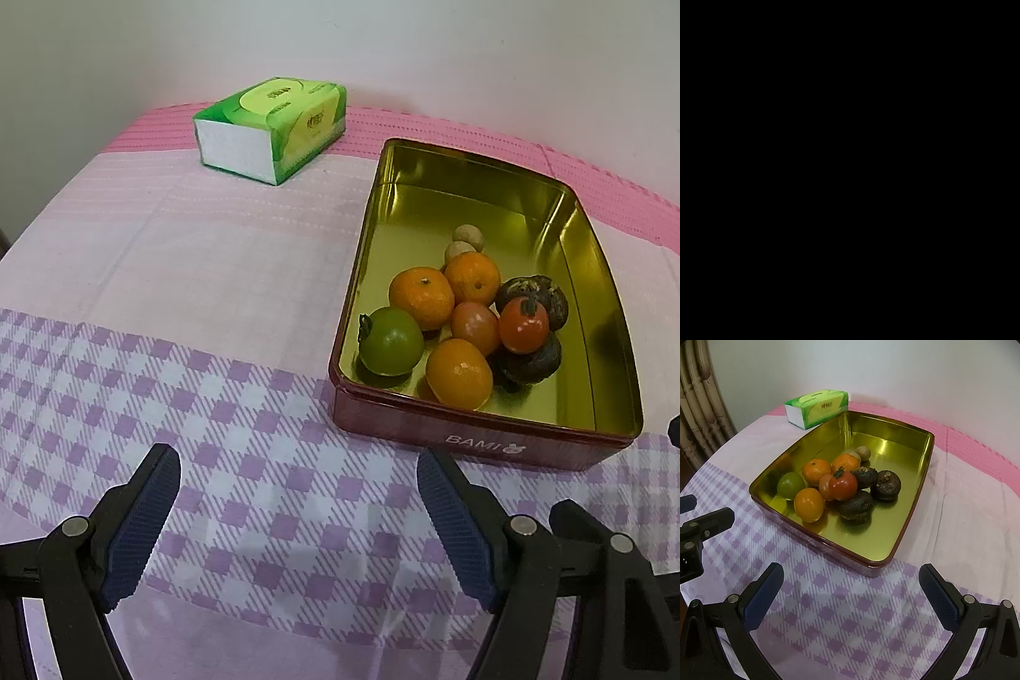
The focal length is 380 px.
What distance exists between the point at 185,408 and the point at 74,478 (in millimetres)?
82

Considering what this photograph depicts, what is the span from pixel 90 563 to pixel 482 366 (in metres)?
0.189

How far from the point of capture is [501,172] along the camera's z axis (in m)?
0.289

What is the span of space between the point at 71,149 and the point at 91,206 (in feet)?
1.325

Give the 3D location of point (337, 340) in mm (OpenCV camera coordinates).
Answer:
(-1, 0, 177)

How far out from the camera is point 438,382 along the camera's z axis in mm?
195

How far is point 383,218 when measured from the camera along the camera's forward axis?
0.297 meters

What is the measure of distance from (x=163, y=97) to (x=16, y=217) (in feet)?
2.033

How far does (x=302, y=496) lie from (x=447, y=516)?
107 millimetres

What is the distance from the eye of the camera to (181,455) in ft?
0.609

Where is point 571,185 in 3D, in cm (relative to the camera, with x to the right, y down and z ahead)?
(28.9, -18.7, 37.6)

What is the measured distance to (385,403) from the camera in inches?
6.50

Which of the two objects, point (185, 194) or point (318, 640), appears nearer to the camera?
point (318, 640)

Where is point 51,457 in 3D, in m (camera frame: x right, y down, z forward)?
(-0.172, 0.072, 0.173)

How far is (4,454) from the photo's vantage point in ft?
0.556

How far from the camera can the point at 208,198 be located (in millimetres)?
309

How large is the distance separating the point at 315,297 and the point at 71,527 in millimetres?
207

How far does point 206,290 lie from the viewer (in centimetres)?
25.0

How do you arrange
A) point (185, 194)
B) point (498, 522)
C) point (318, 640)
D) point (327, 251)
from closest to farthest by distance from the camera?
point (498, 522), point (318, 640), point (327, 251), point (185, 194)

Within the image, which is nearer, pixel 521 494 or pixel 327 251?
pixel 521 494

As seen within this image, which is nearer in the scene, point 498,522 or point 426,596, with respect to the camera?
point 498,522

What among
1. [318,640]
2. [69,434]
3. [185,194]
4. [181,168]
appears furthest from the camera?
[181,168]

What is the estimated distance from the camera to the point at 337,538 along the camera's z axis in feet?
0.554
